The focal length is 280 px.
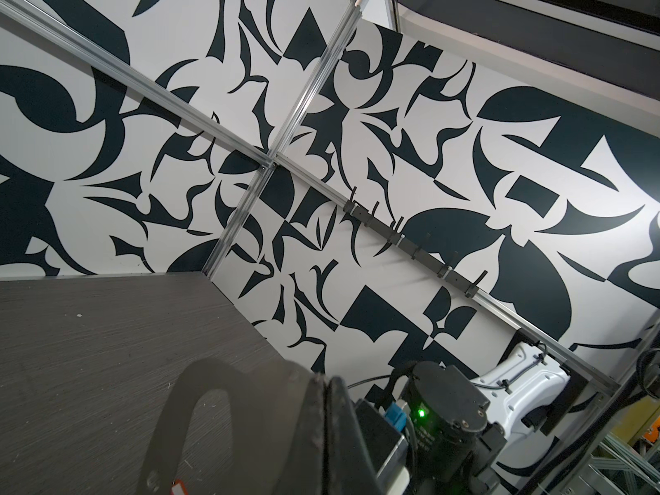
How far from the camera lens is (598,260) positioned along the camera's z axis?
63.6 cm

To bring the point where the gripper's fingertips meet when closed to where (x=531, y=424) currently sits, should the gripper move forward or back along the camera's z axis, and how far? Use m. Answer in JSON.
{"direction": "forward", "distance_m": 0.245}

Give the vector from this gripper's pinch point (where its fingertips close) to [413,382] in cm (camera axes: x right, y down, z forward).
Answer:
(7.1, 5.6, 13.6)

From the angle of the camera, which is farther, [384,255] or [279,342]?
[279,342]

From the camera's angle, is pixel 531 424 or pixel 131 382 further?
pixel 131 382

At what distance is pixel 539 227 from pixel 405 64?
1.816 feet

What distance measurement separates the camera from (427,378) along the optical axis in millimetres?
235

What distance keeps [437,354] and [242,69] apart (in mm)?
838

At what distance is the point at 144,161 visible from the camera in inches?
23.86

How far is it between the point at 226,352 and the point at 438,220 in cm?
62.8

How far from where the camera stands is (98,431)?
391mm

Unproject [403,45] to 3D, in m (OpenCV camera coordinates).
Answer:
(0.217, -0.563, 0.806)

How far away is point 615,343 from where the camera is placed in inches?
24.38

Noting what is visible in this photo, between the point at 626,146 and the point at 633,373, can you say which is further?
the point at 626,146

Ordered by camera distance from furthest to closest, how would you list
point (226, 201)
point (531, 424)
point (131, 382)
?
point (226, 201) > point (131, 382) > point (531, 424)

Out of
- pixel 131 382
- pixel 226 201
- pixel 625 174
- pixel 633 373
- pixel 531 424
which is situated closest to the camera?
pixel 531 424

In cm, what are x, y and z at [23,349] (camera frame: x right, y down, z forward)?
(-46.6, 14.4, 41.6)

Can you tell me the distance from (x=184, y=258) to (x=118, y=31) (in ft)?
1.879

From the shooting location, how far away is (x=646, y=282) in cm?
60.9

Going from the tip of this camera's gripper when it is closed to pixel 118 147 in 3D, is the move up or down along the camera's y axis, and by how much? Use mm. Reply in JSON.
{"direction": "up", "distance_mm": 239}

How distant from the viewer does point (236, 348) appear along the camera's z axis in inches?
28.10

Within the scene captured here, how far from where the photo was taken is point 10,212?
469 millimetres

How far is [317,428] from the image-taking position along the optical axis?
71mm

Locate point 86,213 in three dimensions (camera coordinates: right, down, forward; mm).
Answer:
(-513, -67, 568)

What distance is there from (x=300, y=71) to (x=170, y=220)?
56.1cm

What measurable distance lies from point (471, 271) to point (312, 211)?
47.2cm

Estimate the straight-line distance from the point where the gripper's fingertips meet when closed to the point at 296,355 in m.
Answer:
0.819
